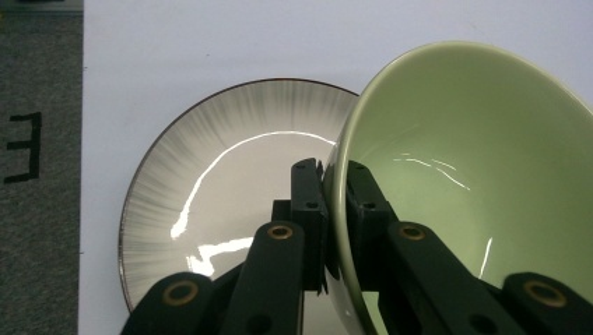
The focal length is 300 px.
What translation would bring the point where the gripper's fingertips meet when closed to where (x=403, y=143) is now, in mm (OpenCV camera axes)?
(37, -17, 19)

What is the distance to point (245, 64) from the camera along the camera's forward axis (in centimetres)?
22.7

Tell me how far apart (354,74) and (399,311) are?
210 mm

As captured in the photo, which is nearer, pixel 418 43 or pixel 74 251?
pixel 418 43

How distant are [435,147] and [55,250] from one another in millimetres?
876

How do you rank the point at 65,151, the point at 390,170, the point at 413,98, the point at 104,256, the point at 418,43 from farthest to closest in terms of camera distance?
the point at 65,151 > the point at 418,43 > the point at 104,256 > the point at 390,170 > the point at 413,98

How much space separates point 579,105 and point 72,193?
3.083ft

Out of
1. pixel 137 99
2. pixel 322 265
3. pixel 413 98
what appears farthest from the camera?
pixel 137 99

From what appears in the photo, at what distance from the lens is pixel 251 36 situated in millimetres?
240

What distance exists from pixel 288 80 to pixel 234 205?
0.279 feet

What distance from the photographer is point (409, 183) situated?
0.14 m

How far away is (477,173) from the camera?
0.13 m

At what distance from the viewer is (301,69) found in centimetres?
23.6

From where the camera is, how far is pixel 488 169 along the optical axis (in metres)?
0.13

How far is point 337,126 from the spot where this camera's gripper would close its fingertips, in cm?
9.7

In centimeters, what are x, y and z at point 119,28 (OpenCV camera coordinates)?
(-12.7, -10.1, 21.8)

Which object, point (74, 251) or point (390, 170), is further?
point (74, 251)

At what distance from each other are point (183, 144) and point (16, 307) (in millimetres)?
796

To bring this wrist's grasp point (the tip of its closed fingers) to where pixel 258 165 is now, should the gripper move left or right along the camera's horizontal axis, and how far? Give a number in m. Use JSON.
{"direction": "left", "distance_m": 0.034}

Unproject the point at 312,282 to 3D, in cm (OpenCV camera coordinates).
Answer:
(0.4, 2.9, 7.5)

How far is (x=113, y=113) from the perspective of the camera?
19.2 centimetres

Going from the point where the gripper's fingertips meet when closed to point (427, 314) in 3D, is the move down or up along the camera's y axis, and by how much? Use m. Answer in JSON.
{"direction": "down", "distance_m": 0.019}

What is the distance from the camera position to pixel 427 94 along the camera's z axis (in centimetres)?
10.3

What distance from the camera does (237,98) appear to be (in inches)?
7.22

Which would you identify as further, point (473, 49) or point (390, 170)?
point (390, 170)

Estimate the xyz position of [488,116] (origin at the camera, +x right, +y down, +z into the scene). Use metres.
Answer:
(0.072, -0.019, 0.111)

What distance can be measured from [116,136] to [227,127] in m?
0.07
